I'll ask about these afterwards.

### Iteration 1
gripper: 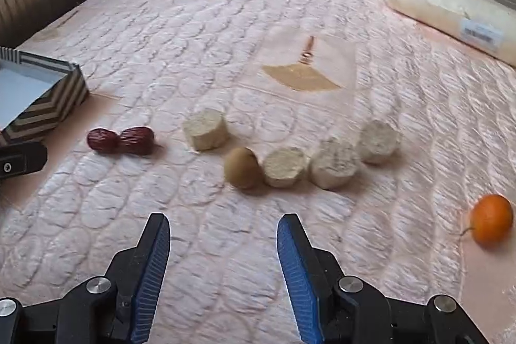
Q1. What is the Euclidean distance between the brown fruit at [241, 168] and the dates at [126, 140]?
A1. The vector from the brown fruit at [241, 168] to the dates at [126, 140] has a length of 3.5 inches.


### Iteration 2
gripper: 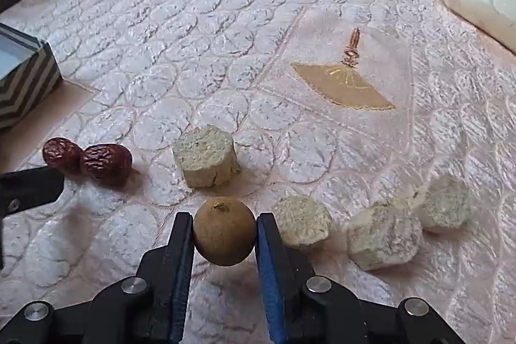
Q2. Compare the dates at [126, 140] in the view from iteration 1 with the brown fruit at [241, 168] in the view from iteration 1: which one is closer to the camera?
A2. Comparing how far the dates at [126, 140] in the view from iteration 1 and the brown fruit at [241, 168] in the view from iteration 1 are from the camera, the nearer is the brown fruit.

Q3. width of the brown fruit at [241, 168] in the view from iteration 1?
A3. Measured across, the brown fruit at [241, 168] in the view from iteration 1 comes to 0.9 inches.

